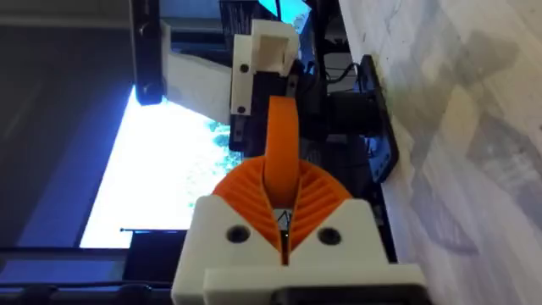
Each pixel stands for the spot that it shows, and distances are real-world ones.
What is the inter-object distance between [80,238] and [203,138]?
1.301m

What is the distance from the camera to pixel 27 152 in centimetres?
275.1

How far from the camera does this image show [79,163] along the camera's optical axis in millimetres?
2736

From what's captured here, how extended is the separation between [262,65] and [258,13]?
1849 mm

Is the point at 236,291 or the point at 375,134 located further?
the point at 375,134

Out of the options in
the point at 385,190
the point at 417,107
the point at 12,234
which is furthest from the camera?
the point at 12,234

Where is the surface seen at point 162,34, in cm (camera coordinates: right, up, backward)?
(-12.0, 12.2, -33.1)

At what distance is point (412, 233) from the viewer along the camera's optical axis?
1.131ft

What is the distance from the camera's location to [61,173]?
267.6cm

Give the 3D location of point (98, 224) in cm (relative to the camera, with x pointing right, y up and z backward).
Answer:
(-143.6, -62.8, -252.4)

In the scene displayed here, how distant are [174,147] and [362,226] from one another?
299.5 centimetres

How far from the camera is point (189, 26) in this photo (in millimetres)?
3511

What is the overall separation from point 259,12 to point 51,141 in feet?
7.491

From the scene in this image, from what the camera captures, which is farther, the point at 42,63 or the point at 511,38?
the point at 42,63

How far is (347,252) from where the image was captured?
10.5 cm

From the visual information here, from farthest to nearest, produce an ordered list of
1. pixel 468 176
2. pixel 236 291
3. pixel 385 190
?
pixel 385 190
pixel 468 176
pixel 236 291

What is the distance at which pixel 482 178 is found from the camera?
0.238 meters

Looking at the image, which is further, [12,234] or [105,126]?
[105,126]

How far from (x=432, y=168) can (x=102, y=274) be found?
8.577 feet

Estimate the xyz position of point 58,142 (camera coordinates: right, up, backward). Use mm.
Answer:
(-1979, 49, -2823)

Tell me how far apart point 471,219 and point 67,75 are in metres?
3.857

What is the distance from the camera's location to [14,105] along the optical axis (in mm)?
2990

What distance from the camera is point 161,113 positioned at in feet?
10.242
